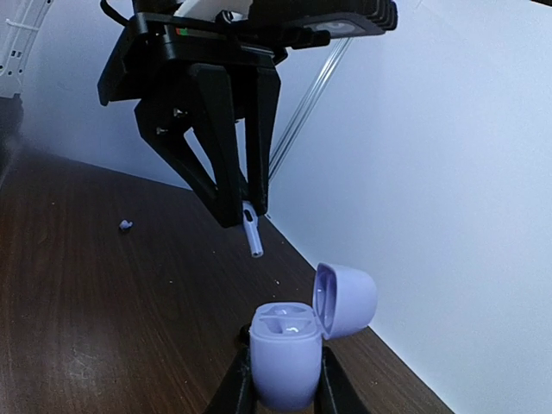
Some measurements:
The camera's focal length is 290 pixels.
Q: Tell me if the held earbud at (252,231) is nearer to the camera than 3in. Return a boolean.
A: False
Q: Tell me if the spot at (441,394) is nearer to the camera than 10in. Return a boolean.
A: False
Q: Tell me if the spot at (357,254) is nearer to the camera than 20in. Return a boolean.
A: False
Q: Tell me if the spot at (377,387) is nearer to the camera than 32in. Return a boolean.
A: True
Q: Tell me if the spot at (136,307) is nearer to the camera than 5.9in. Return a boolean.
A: False
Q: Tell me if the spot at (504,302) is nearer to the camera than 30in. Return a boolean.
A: True
